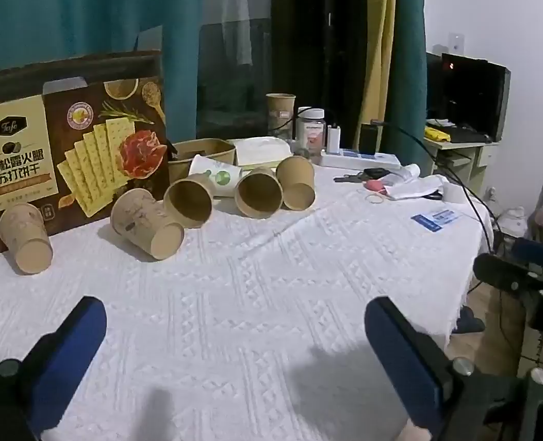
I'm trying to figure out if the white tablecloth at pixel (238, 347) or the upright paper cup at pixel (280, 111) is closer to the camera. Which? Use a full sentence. Depth-wise, of the white tablecloth at pixel (238, 347) and the upright paper cup at pixel (280, 111), the nearer is the white tablecloth.
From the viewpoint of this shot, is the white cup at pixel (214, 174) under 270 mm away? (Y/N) N
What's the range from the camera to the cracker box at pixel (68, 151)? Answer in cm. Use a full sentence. The cracker box at pixel (68, 151) lies at roughly 38.6 cm from the camera.
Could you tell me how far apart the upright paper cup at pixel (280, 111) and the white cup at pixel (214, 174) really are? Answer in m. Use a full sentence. In the real scene, the upright paper cup at pixel (280, 111) and the white cup at pixel (214, 174) are separated by 0.325 m, point to point.
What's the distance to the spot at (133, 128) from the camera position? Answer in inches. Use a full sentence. From the viewpoint of this photo, the spot at (133, 128) is 17.9 in away.
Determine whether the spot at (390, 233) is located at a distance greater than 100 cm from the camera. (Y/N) N
